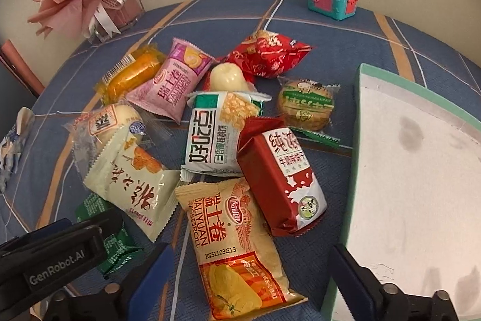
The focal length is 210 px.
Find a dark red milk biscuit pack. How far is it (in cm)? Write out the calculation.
Location: (280, 177)
Opposite edges: (251, 117), (306, 232)
Span in pixels = √((306 - 251)² + (232 - 117)²) = 127 px
True span ≈ 7.8 cm
Depth = focal length × true span / span in pixels = 210 × 7.8 / 127 = 12.9 cm
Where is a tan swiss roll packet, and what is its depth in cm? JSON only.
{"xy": [235, 248], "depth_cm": 11.7}
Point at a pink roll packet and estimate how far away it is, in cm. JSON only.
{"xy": [173, 85], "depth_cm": 18.2}
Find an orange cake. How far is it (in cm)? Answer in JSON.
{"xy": [133, 74], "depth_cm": 19.6}
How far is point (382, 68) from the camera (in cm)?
19.9
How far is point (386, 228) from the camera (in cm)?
14.0
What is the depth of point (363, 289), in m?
0.068
